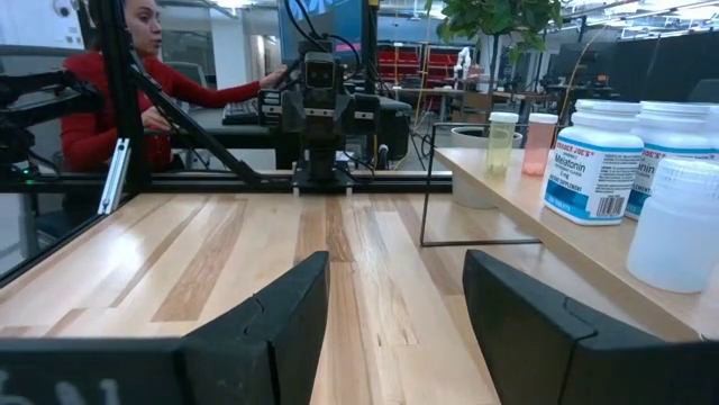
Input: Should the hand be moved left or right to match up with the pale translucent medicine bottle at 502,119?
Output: right
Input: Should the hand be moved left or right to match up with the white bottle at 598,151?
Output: right
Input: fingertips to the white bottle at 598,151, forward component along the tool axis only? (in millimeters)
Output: 135 mm
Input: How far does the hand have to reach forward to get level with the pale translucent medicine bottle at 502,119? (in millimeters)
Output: 266 mm
